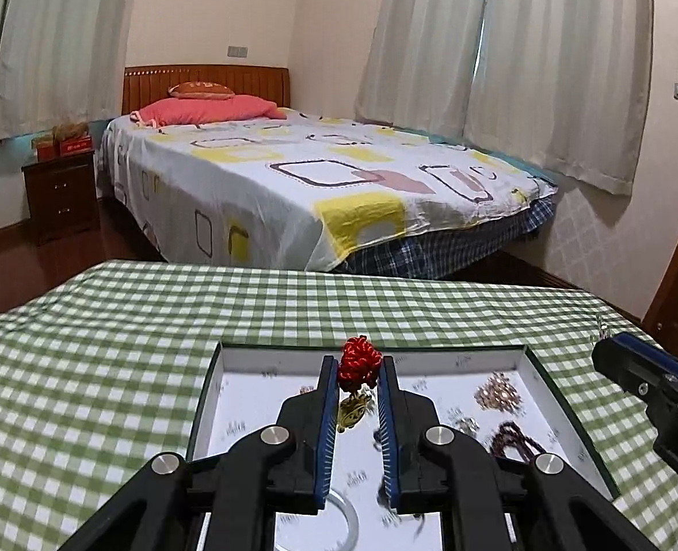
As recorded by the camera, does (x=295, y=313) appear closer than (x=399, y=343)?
No

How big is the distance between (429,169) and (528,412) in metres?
0.91

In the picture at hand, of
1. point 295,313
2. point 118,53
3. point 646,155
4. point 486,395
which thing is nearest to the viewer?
point 486,395

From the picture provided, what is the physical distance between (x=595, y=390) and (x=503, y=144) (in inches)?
60.83

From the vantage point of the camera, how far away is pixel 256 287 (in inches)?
20.16

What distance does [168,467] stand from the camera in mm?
62

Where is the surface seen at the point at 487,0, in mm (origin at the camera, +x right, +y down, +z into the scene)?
(762, -1477, 1340)

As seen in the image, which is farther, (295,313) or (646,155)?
(646,155)

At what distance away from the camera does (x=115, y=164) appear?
1546 mm

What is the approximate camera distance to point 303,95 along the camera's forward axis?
8.460 feet

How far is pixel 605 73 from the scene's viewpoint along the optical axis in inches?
41.28

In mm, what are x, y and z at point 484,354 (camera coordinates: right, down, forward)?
(155, 85, 353)

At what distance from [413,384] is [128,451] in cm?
27.8

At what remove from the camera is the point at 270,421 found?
286 millimetres

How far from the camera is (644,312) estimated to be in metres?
1.27

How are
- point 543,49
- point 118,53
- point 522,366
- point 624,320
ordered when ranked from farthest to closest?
point 118,53 → point 543,49 → point 624,320 → point 522,366

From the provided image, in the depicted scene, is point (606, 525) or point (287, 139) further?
point (287, 139)

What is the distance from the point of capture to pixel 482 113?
160.6cm

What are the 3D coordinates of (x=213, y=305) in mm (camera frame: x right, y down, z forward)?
(-169, 40, 458)

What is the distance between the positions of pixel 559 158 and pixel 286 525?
1.75 m

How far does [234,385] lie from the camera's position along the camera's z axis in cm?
31.7

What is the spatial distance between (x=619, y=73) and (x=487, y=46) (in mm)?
701

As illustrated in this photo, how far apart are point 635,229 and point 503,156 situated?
2.516ft
